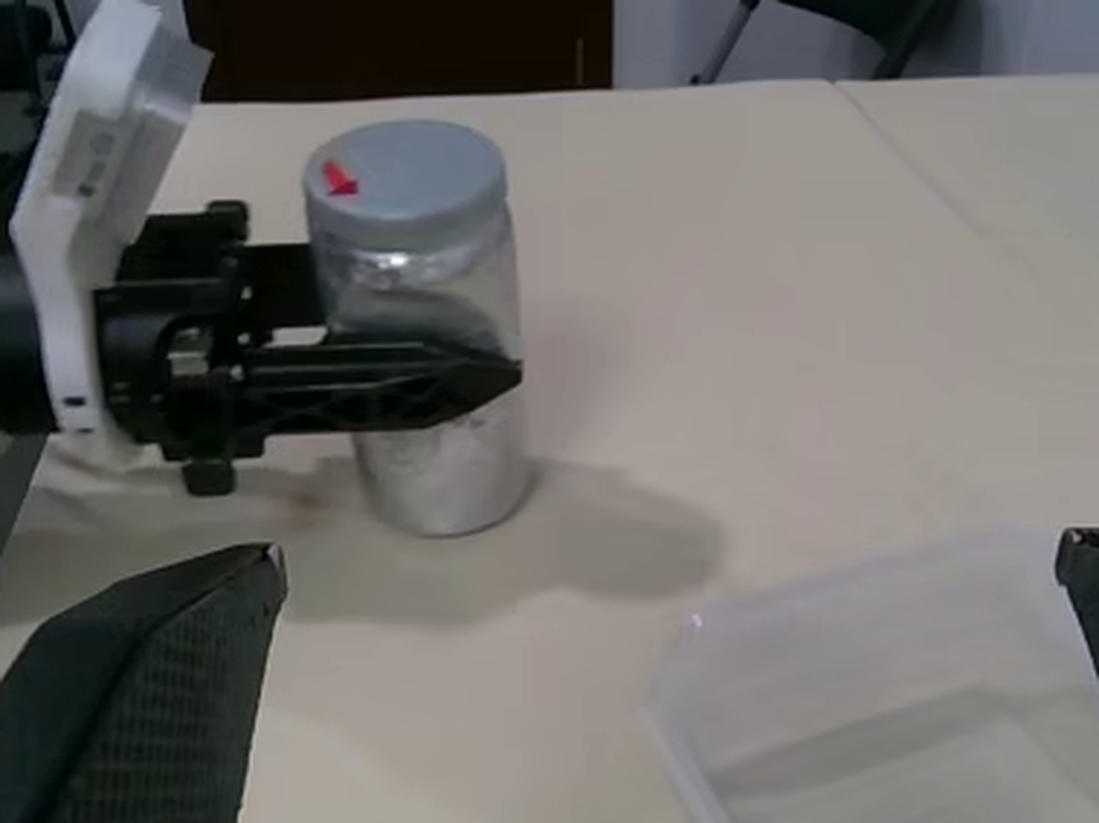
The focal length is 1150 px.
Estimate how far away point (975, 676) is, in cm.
29.5
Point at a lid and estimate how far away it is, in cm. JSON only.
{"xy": [392, 184], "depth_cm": 28.4}
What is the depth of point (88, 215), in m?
0.273
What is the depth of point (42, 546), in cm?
34.2
